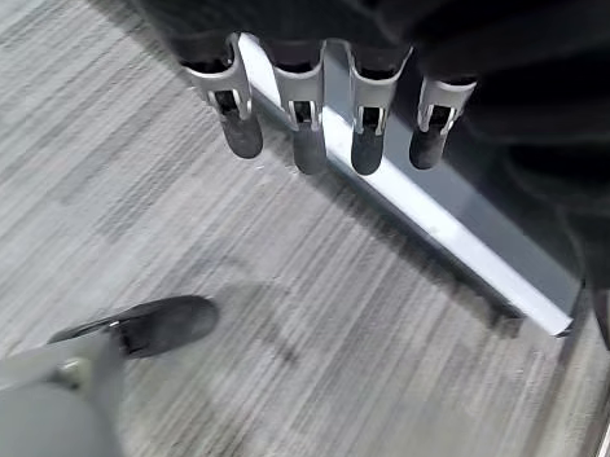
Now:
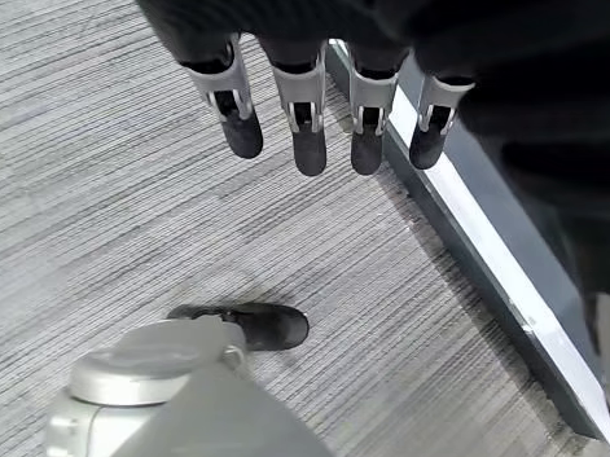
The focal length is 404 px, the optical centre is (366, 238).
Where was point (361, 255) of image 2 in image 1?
[253, 220]
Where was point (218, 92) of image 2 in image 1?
on the gripper
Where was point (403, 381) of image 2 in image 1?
[334, 327]
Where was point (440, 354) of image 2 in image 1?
[364, 289]
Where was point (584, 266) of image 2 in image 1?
on the gripper
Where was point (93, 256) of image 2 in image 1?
out of view
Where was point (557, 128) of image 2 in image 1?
on the gripper
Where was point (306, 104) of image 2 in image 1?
on the gripper
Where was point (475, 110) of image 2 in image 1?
on the gripper
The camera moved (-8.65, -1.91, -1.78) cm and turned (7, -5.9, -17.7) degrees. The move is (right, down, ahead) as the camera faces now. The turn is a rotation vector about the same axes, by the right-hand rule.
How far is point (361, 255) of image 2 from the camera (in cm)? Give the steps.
Match in image 1: (253, 220)
Lens distortion: small
Corrected for the turn = (253, 220) rotated by (-7, 5.9, 17.7) degrees = (299, 242)
Shift in x = 299 − 361 = -62 px
Pixels from centre = 299 − 366 = -67 px
Depth = (focal length × move right − pixels from centre × move ahead) ÷ shift = (404 × (-8.65) − (-67) × (-1.78)) ÷ (-62) = (-3494.6 − 119.26) ÷ (-62) = -3613.86 ÷ (-62) = 58.3 cm
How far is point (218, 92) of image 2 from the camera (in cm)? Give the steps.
Match in image 1: it moves with the camera, so can't triangulate
Depth ≈ 13.2 cm
